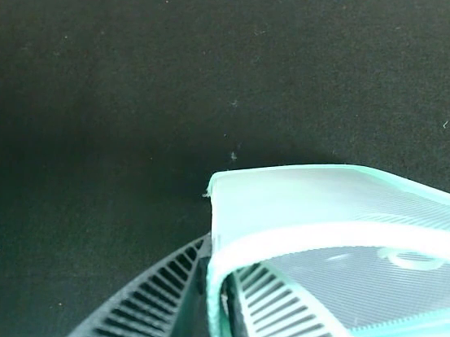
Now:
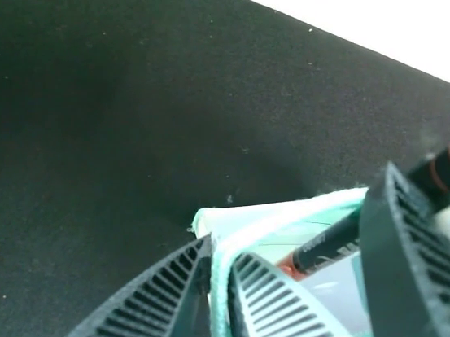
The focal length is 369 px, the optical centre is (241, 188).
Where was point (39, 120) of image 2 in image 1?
[36, 138]
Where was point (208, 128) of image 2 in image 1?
[192, 94]
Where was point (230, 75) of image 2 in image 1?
[197, 33]
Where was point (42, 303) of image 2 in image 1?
[94, 301]
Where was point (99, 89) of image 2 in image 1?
[79, 91]
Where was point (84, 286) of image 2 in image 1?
[125, 277]
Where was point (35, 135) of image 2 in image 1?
[38, 154]
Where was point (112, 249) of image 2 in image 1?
[139, 236]
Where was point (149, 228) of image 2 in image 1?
[166, 207]
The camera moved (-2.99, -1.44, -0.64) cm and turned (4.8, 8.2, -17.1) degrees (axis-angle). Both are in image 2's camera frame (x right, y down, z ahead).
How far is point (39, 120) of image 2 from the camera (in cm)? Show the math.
In image 1: (36, 138)
Lens distortion: small
Without the rotation = (36, 138) rotated by (-4.8, -8.2, 17.1) degrees = (-13, 95)
Disparity in x = -13 - 39 = -52 px
Pixels from centre = -13 - 241 = -254 px
Depth = (focal length * move right - pixels from centre * move ahead) / disparity = (369 * (-2.99) - (-254) * (-0.64)) / (-52) = (-1103.31 - 162.56) / (-52) = -1265.87 / (-52) = 24.3 cm
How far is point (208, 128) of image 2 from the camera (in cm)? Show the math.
In image 1: (192, 94)
Lens distortion: small
Without the rotation = (192, 94) rotated by (-4.8, -8.2, 17.1) degrees = (165, 106)
Disparity in x = 165 - 208 = -43 px
Pixels from centre = 165 - 241 = -76 px
Depth = (focal length * move right - pixels from centre * move ahead) / disparity = (369 * (-2.99) - (-76) * (-0.64)) / (-43) = (-1103.31 - 48.64) / (-43) = -1151.95 / (-43) = 26.8 cm
